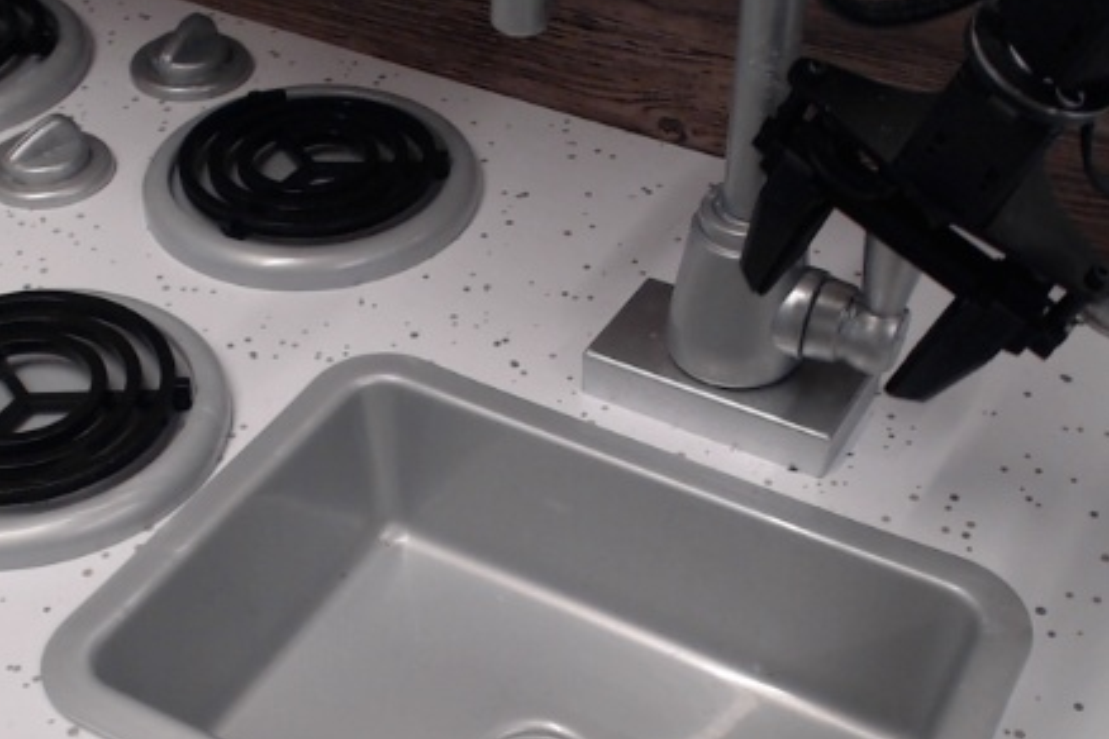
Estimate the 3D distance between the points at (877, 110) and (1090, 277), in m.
0.071
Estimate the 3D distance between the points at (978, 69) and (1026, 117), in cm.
1.8
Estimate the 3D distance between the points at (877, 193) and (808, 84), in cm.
3.6
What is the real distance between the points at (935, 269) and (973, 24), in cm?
7.6
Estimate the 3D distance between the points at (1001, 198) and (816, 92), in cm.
5.6
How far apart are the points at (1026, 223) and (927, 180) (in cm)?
3.0
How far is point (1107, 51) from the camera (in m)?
0.351
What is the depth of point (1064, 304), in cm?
40.9
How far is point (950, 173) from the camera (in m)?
0.393
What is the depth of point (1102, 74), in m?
0.362
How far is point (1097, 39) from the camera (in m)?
0.345
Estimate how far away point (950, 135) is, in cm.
38.6
